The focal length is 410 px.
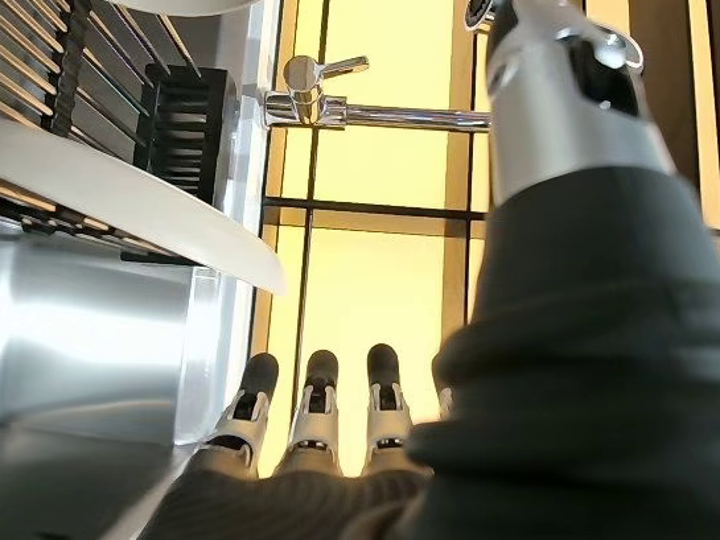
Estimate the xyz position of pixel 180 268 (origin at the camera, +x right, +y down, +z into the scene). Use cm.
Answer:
(-18.0, -0.1, 40.1)

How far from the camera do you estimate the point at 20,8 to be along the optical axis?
23.9cm

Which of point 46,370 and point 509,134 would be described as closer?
point 509,134

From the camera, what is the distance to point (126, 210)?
16.6cm

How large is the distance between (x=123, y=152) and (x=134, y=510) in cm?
29.4

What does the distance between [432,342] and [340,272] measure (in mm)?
159

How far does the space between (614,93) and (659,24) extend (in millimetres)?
858

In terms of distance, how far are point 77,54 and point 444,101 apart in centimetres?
48.5

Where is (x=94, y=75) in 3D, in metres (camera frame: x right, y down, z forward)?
(-0.215, -0.157, 0.318)

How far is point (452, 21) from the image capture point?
0.64 meters

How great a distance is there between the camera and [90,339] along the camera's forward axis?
39.1cm

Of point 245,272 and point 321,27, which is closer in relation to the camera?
point 245,272

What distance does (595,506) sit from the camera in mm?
44

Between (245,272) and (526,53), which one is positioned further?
(245,272)

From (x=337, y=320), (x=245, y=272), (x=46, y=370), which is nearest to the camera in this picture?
(x=245, y=272)

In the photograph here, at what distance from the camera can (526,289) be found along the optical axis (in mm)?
56

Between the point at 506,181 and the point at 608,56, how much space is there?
2.4 cm

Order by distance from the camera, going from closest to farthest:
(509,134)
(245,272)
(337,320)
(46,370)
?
(509,134)
(245,272)
(46,370)
(337,320)

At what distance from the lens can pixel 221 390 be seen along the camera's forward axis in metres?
0.41

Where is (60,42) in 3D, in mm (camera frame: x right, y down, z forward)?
(-213, -161, 277)

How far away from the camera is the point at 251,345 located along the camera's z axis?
0.54m

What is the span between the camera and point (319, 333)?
21.85 inches
